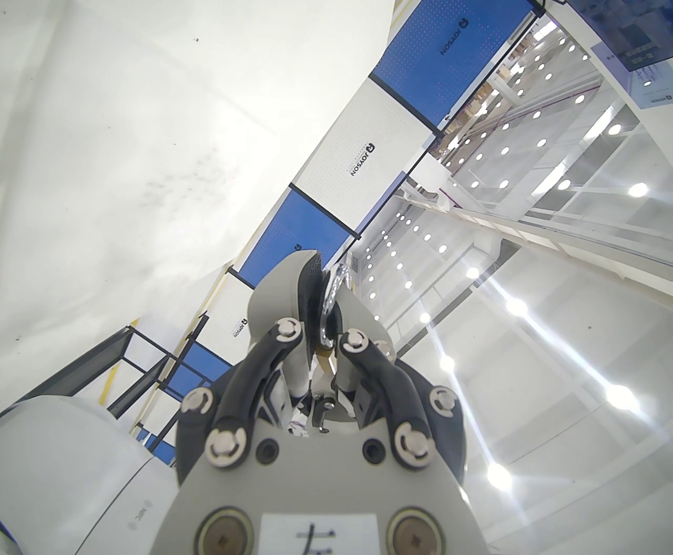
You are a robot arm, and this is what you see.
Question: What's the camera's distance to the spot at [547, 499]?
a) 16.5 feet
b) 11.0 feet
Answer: a

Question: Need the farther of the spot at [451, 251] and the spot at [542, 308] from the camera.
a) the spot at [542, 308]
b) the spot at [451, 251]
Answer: b

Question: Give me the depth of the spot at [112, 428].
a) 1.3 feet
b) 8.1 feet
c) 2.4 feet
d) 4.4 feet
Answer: a

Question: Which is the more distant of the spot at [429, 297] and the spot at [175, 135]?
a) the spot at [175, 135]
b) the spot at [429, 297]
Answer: b

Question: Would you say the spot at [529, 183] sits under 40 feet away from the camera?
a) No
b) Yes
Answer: b

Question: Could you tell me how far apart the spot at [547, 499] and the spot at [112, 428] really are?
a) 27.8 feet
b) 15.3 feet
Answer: a

